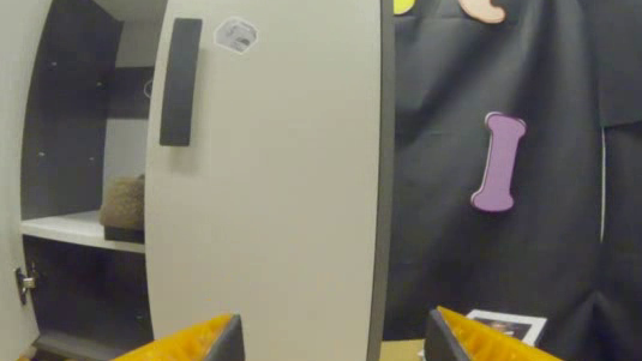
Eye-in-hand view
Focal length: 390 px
How much distance separates the camera from the point at column 313, row 44, in mm?
400 mm.
What's the distance between the brown shoe at column 123, row 203 and the point at column 405, row 236, in mm?
729 mm.
What's the camera depth reading for the brown shoe at column 123, row 203, in mm?
393 mm.
Estimate how far from the lens the point at column 519, row 247 is. (in mm)
916 mm.
The point at column 19, row 216 or the point at column 405, row 236: which one is nearer the camera?
The point at column 19, row 216.
Give the depth of the point at column 551, row 16 relative to the camera. (in mm)
912 mm.
